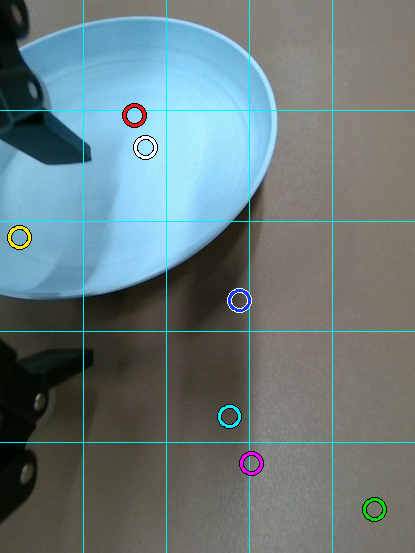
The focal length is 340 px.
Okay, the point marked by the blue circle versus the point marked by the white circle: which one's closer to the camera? The point marked by the blue circle.
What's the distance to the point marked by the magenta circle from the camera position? 139 mm.
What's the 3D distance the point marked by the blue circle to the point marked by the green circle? 100 mm.
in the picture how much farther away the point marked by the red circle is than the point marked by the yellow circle 29 mm.
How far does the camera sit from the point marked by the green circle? 129 mm.
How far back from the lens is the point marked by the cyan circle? 147 mm.
